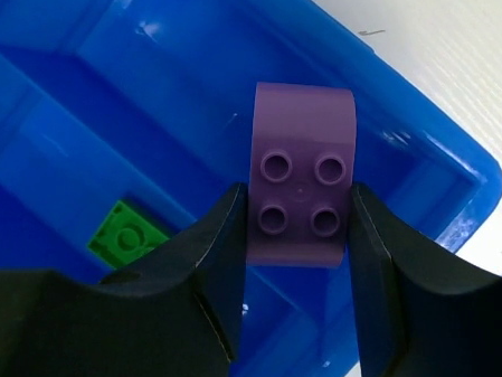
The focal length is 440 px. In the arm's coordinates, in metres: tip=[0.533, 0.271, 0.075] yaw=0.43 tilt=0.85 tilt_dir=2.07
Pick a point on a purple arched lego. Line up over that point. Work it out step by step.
Purple arched lego: pixel (301, 179)
Where the gripper would land: (297, 192)
Offset right in the picture ~ 0.003 m
Offset up in the picture ~ 0.005 m
Picture right, in the arm's axes = (cos(yaw), sin(yaw)) = (cos(0.43), sin(0.43)) = (0.909, 0.417)
Picture up, in the arm's axes = (-sin(yaw), cos(yaw)) = (-0.417, 0.909)
Move = offset right * picture right + offset up * picture up = 0.003 * (0.909, 0.417) + 0.005 * (-0.417, 0.909) = (0.001, 0.006) m
New position = tip + move = (0.533, 0.271) + (0.001, 0.006) = (0.534, 0.277) m
Distance to move = sqrt(0.001**2 + 0.006**2) = 0.006 m
Lined up already (within 0.02 m)? 0.006 < 0.02, so yes
